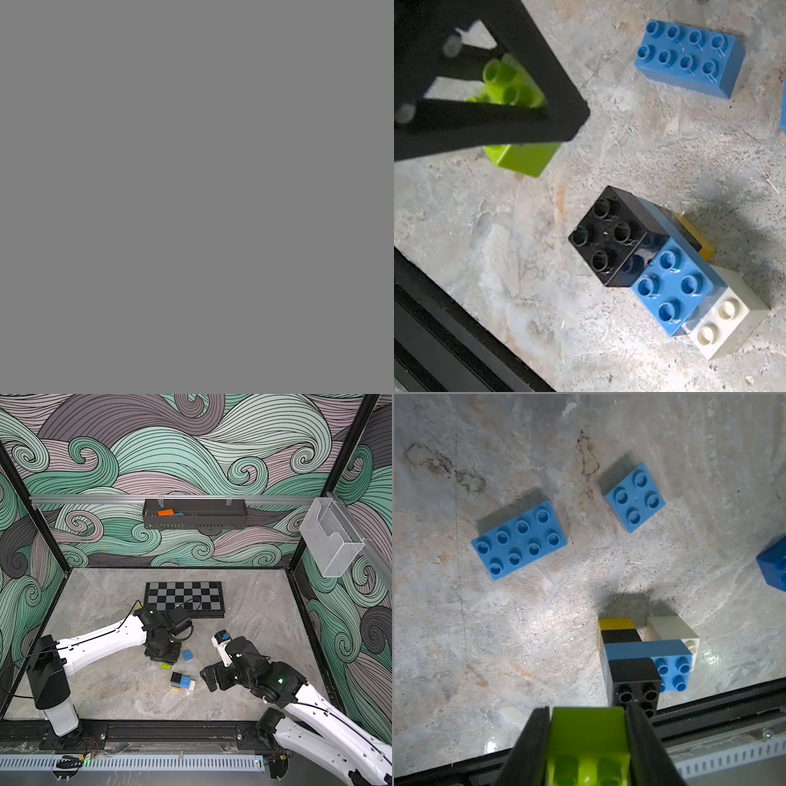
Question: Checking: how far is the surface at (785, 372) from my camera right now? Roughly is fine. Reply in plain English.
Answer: Looks like 23 cm.

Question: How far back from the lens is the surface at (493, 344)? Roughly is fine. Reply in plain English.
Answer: Maybe 35 cm.

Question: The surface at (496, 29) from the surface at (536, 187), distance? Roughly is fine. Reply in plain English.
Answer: ~20 cm

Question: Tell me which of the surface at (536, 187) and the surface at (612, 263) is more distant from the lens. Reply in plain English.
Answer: The surface at (536, 187), by depth.

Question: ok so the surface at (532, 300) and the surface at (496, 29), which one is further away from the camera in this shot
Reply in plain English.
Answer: The surface at (532, 300) is further.

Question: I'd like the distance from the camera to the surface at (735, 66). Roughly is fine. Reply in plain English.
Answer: Around 27 cm.

